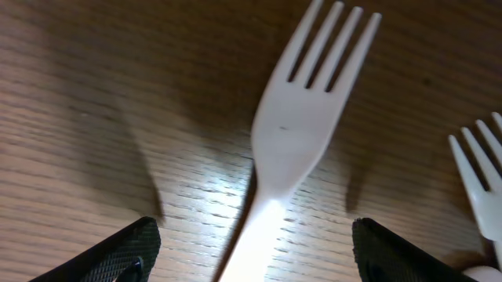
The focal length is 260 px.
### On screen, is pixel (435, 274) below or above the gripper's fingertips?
Below.

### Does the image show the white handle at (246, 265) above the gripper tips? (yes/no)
No.

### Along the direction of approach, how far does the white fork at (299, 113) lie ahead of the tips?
1.0 cm.

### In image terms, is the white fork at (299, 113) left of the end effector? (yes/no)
No.

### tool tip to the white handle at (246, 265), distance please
2.6 cm.

